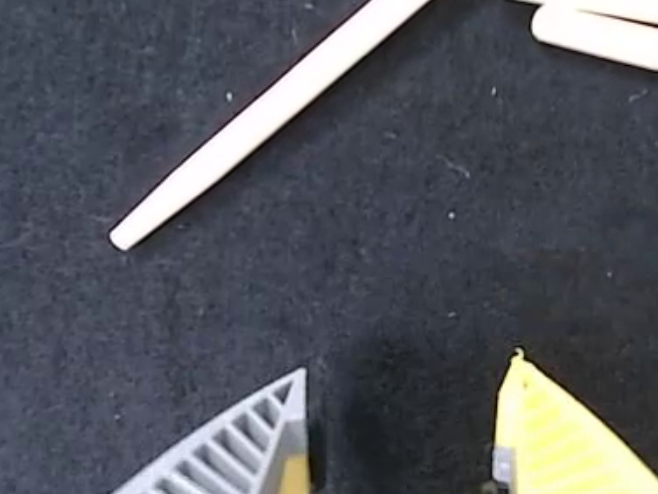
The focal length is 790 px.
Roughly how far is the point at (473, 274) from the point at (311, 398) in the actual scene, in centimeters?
3.3 cm

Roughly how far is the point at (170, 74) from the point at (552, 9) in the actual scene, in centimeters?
6.2 cm

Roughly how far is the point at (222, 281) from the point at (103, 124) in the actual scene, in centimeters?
3.3 cm

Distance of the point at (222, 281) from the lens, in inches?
5.2 in

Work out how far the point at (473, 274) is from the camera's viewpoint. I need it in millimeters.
126 mm

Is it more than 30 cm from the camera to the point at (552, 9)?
no

